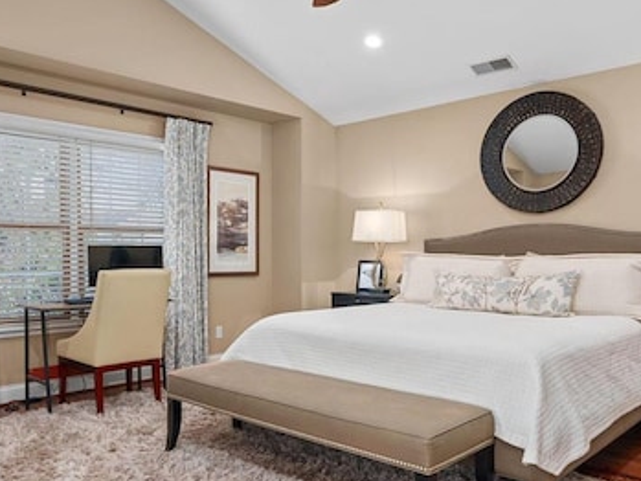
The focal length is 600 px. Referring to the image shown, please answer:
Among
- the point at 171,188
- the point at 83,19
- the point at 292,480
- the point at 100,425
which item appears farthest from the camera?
the point at 171,188

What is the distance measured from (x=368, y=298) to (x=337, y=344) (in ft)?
7.70

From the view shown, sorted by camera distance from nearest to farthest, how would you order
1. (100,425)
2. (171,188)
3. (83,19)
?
(100,425) < (83,19) < (171,188)

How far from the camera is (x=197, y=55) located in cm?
501

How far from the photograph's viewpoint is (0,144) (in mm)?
4341

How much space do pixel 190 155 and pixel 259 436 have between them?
2.83 m

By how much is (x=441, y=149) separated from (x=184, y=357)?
2931 millimetres

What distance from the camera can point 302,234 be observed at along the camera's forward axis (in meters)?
5.88

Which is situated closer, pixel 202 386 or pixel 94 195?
pixel 202 386

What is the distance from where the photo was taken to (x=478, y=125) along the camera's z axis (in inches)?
204

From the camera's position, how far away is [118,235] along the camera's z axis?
198 inches

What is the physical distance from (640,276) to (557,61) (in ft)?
5.70

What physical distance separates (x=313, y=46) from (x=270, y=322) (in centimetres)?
262

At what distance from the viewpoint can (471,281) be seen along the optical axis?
13.5 ft

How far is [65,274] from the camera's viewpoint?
4668 mm

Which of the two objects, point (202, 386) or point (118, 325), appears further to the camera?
point (118, 325)

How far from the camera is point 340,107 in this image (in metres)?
5.97

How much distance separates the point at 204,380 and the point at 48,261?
2254mm

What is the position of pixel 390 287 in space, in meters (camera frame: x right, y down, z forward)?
(0.65, 0.45, 5.70)

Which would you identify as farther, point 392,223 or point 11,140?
point 392,223

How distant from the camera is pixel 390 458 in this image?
7.13ft

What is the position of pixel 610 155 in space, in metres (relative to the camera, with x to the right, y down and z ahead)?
(2.11, -0.62, 4.48)

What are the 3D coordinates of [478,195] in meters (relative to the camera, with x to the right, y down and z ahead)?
(1.34, -0.38, 5.17)
